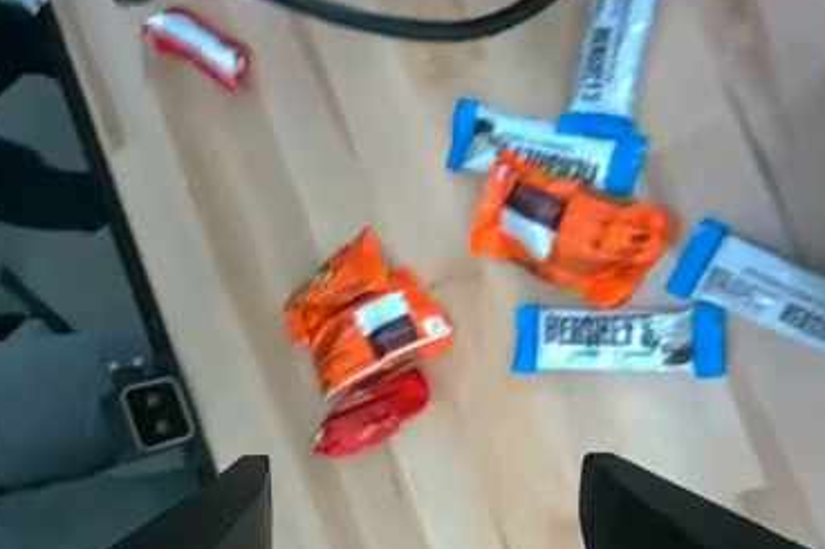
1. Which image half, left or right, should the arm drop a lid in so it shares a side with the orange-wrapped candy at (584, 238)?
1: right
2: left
1
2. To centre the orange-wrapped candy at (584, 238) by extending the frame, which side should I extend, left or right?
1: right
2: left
1
